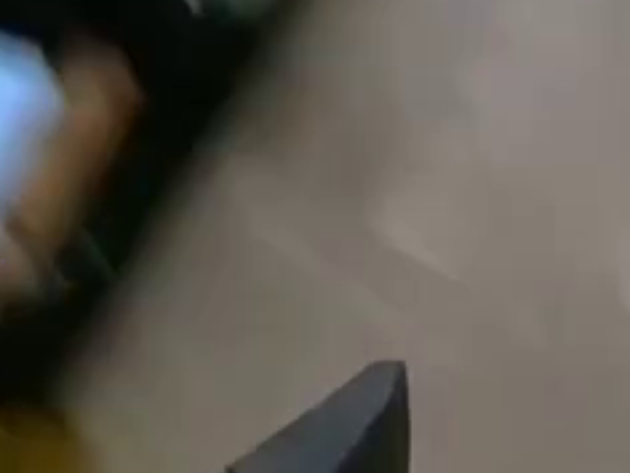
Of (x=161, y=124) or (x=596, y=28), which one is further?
(x=161, y=124)

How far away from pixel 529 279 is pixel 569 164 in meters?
0.052

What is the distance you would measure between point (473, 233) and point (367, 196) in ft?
0.231

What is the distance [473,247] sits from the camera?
14.79 inches

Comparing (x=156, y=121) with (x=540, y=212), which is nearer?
(x=540, y=212)

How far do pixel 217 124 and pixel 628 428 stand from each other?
31.5 centimetres

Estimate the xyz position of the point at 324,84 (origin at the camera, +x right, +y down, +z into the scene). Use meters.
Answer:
(0.007, -0.082, 0.478)

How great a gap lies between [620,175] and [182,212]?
273 mm

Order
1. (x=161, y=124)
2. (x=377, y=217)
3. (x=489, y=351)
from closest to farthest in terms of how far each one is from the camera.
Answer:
(x=489, y=351) → (x=377, y=217) → (x=161, y=124)

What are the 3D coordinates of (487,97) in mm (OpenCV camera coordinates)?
(80, -65, 397)

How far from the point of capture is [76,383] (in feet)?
1.781

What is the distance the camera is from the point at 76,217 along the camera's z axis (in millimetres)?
570

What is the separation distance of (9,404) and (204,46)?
0.232m

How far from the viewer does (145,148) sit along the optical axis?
542 millimetres

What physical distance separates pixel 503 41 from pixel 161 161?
0.734 ft

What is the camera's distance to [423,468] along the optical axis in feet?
1.179

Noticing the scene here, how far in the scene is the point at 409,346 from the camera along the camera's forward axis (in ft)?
1.258

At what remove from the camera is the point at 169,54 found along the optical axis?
0.497m

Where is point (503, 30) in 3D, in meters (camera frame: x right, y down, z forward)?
(0.089, -0.098, 0.403)

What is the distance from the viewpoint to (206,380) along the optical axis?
0.467 meters

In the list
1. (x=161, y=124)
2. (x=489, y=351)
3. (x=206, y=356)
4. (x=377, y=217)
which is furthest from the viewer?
(x=161, y=124)

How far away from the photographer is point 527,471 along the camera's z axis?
1.069 feet

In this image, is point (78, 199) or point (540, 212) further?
point (78, 199)
